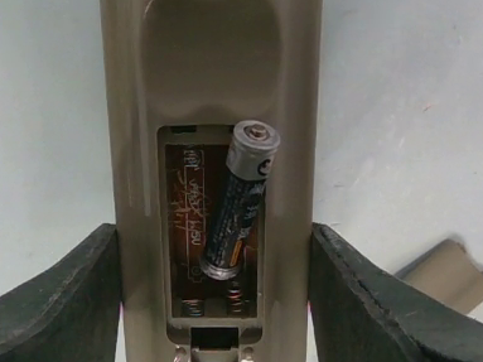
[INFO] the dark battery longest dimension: 0.040 meters
